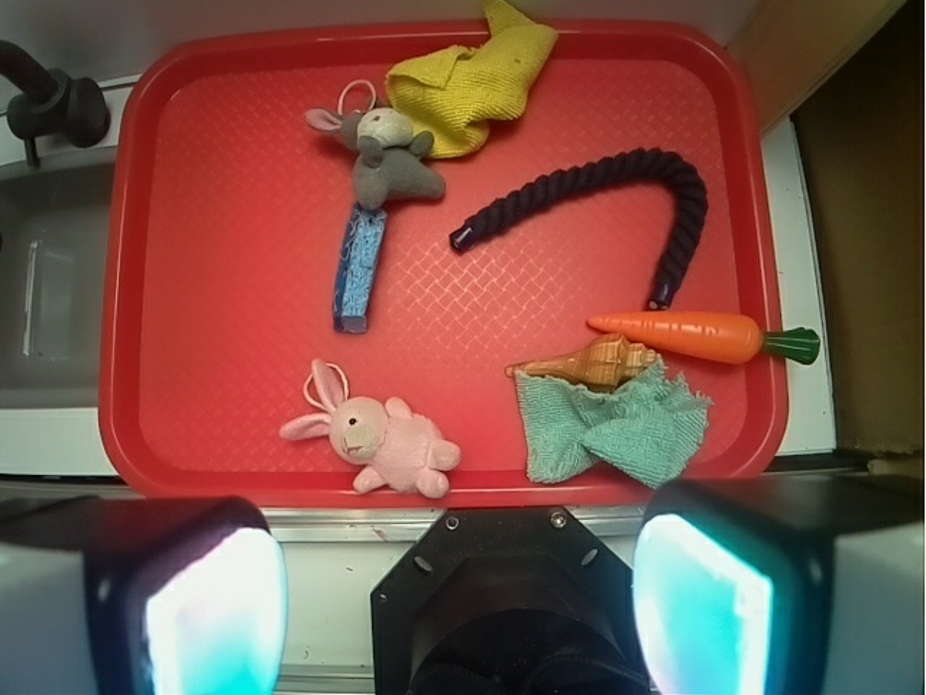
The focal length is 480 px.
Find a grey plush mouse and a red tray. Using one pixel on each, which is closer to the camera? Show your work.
Grey plush mouse: pixel (391, 173), depth ≈ 27.1 cm
Red tray: pixel (233, 199), depth ≈ 30.1 cm
Depths: 27.1 < 30.1
Answer: grey plush mouse
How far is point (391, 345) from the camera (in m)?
0.291
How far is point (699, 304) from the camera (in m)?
0.289
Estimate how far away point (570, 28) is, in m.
0.292
